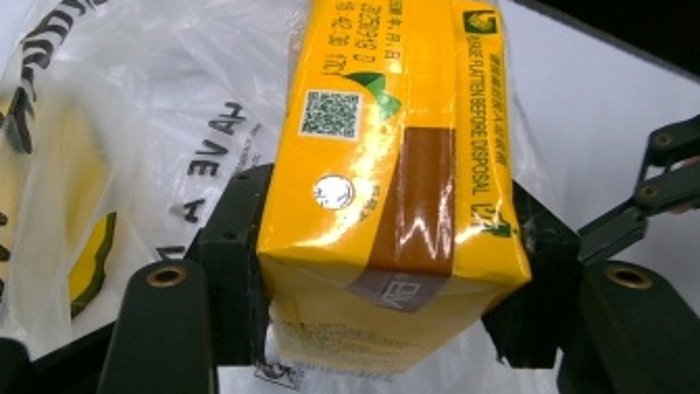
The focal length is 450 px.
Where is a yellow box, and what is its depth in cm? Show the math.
Pixel: (392, 257)
Endpoints: (275, 165), (508, 198)
Span in the image = sqrt((508 - 275)^2 + (198 - 165)^2) = 235 px
True span ≈ 4.0 cm
Distance from the camera = focal length * true span / span in the image = 450 * 4.0 / 235 = 7.7 cm
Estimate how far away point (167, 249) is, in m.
0.207
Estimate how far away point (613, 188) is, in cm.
28.0
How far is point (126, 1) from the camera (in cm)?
21.7
